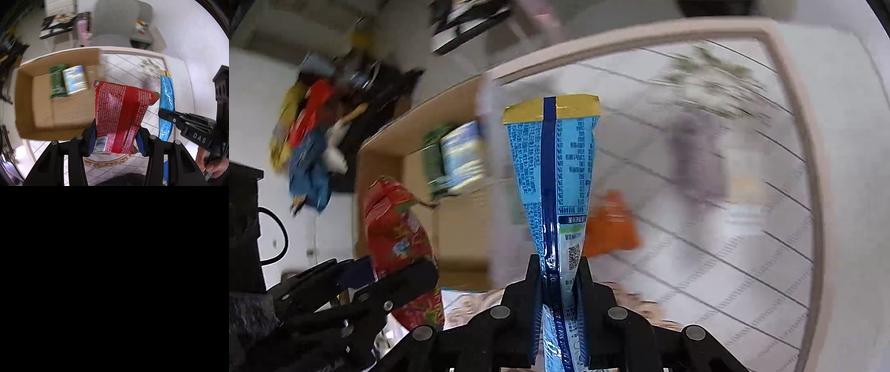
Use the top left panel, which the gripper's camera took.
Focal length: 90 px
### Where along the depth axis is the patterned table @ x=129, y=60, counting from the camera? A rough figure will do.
Approx. 0.39 m.

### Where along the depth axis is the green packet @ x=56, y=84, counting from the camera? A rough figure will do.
Approx. 0.26 m.

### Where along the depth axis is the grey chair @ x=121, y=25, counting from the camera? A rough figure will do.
Approx. 0.62 m.

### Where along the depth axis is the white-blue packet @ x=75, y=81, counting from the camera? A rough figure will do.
Approx. 0.27 m.

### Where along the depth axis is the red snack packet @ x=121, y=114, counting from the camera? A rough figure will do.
Approx. 0.09 m.

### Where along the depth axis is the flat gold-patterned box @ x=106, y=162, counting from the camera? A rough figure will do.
Approx. 0.31 m.

